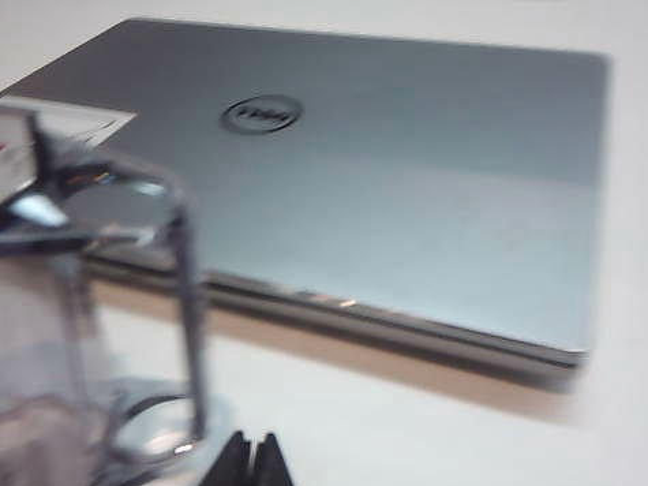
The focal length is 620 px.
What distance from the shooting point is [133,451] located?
7.46 inches

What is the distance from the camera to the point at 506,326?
196 mm

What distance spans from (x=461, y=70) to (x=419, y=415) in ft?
0.699

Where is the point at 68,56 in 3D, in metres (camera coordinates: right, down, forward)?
(-0.163, -0.119, 0.391)

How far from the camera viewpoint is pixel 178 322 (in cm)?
22.9

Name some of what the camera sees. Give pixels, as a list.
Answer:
- handle [190, 314]
- cup [19, 341]

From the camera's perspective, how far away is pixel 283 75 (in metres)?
0.348

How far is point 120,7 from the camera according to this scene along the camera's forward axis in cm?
53.1

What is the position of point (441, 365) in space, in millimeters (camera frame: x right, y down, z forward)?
(39, 41, 211)

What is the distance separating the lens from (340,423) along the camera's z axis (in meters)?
0.195

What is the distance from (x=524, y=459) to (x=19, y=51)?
451 mm

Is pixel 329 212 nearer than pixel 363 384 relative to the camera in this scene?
No

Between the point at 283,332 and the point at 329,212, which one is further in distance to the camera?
the point at 329,212

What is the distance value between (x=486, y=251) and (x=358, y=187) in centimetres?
6.2

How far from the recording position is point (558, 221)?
0.234 meters

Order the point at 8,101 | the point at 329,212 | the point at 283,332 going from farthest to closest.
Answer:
the point at 8,101 → the point at 329,212 → the point at 283,332

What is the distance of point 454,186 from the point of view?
256mm

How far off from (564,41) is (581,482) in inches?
12.70
